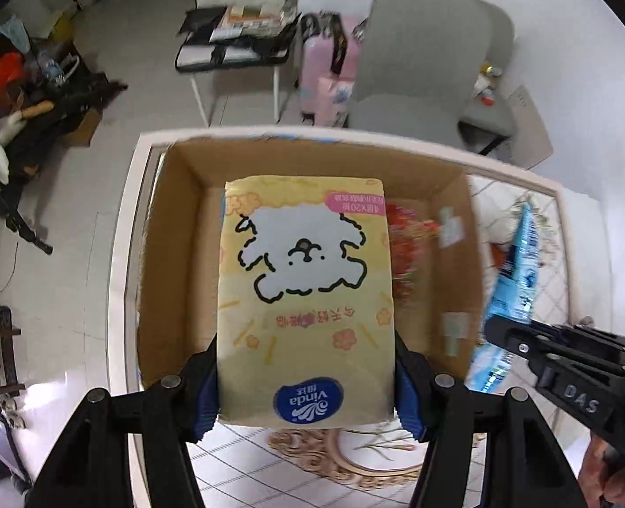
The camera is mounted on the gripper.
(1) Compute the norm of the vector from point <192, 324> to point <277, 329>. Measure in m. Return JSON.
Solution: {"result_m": 0.272}
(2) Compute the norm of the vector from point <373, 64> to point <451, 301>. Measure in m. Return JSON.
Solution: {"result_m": 0.690}
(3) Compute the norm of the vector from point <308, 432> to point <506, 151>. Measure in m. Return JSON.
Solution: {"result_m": 1.284}
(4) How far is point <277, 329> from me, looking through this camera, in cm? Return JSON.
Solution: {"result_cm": 8.0}
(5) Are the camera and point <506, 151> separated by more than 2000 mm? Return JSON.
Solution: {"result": false}
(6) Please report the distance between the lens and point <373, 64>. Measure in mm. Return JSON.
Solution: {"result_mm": 632}
